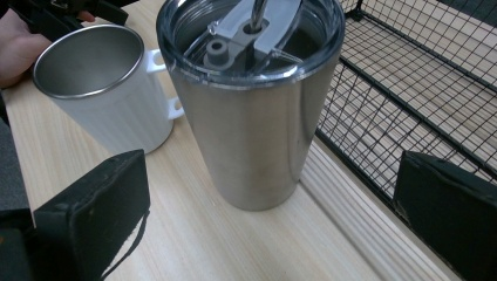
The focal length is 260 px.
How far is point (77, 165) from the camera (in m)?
0.27
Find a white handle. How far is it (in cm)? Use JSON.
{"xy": [176, 114], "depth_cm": 26.5}
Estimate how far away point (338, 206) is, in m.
0.23
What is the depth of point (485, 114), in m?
0.28
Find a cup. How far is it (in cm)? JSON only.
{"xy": [95, 68], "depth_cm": 23.9}
